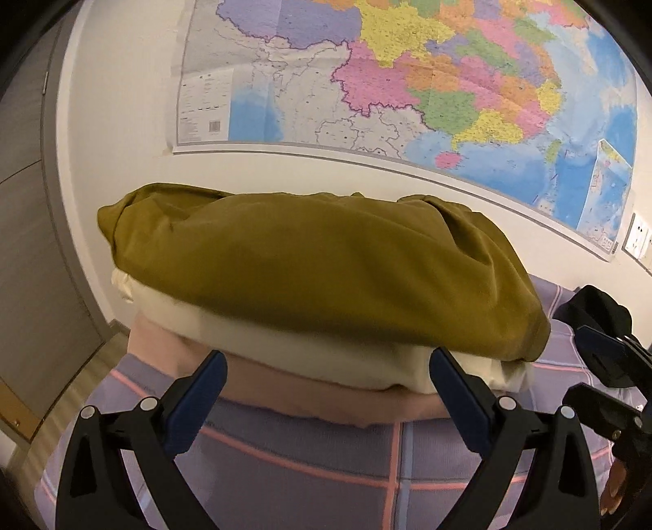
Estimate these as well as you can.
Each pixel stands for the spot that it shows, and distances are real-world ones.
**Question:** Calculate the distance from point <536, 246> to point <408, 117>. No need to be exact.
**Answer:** It comes to 13 in.

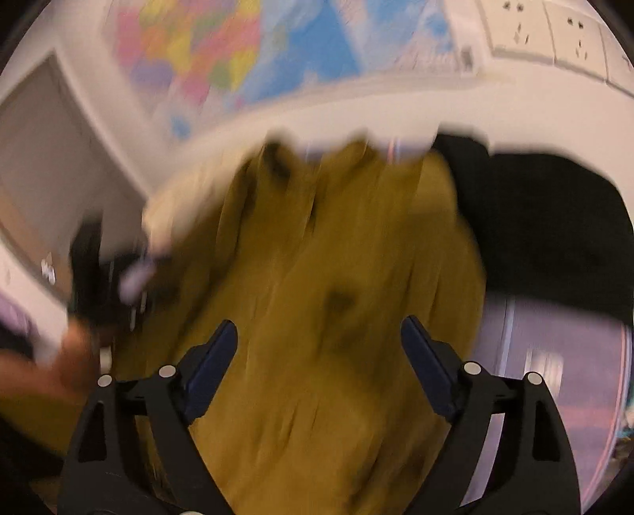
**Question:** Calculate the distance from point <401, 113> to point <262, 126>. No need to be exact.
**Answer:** It comes to 10 in.

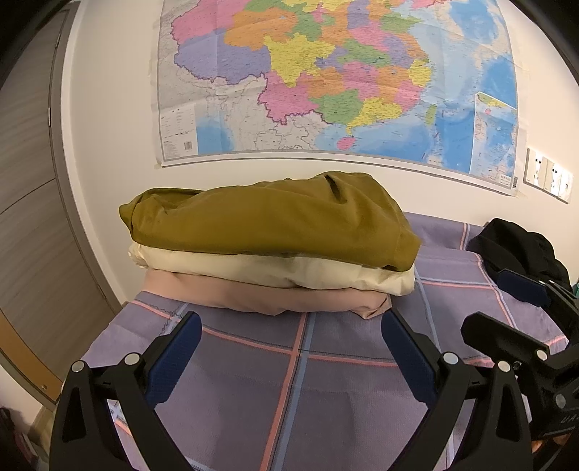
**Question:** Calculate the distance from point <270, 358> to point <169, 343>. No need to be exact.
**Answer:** It comes to 6 in.

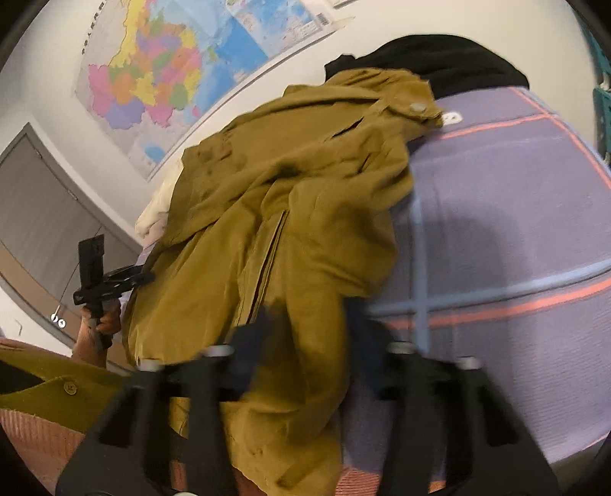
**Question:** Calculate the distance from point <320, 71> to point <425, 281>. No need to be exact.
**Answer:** It comes to 19 in.

